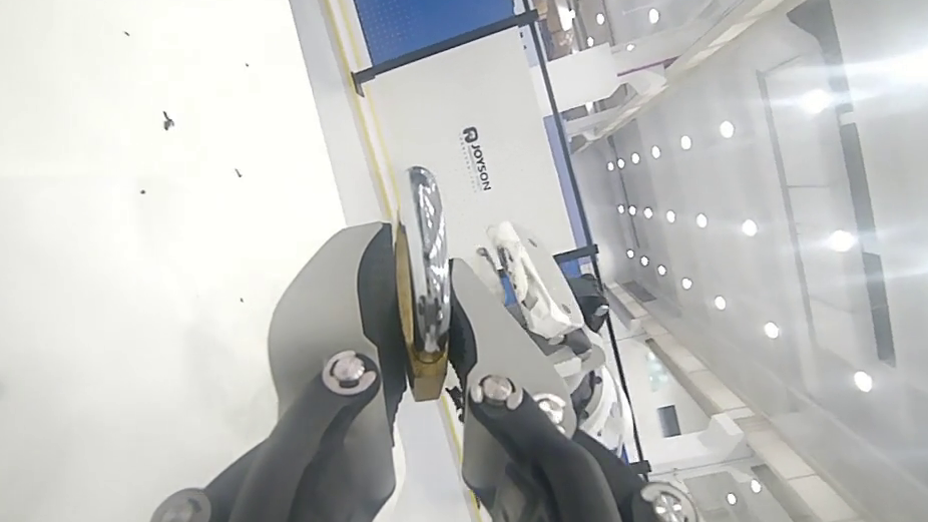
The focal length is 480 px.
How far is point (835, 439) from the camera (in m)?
4.691
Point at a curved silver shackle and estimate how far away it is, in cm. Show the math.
Position in the image: (423, 272)
Edges: (416, 166), (431, 398)
Apparent size = √((431 - 416)² + (398 - 166)²) = 232 px
True size ≈ 5.6 cm
Distance from the camera = focal length · true size / apparent size = 480 · 5.6 / 232 = 11.6 cm
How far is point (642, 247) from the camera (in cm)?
697.4
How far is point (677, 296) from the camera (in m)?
6.795
